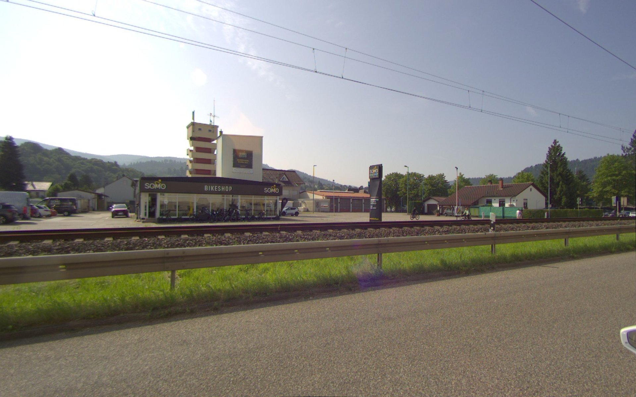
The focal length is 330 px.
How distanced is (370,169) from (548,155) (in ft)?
152

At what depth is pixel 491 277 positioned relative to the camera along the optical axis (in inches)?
268

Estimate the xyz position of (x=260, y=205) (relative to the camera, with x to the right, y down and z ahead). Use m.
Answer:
(-7.01, 0.55, 37.96)

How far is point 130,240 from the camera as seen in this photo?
8.26 metres

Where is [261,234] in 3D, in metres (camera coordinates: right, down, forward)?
(-1.85, 1.00, 10.24)

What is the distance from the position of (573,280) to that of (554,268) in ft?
4.25

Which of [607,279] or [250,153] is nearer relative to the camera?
[607,279]

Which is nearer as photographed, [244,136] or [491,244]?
[491,244]

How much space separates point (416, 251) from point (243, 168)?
56.4m

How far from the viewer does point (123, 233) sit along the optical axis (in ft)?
29.7

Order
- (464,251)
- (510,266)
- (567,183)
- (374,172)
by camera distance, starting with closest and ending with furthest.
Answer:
(510,266) < (464,251) < (374,172) < (567,183)

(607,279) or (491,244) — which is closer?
(607,279)

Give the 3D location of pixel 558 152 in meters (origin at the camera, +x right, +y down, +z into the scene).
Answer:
(44.27, -8.64, 60.50)

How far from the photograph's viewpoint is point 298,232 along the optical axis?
1067 cm

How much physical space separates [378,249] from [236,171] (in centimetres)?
5745

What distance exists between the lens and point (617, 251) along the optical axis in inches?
417

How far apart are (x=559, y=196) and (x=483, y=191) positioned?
43.3 ft

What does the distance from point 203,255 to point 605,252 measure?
1207 cm

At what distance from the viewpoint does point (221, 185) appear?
112 ft

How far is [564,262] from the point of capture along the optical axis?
8.54 metres

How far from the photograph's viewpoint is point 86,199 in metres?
63.1

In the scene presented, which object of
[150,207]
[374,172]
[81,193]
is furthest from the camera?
[81,193]

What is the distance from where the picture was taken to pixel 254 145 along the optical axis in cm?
6311
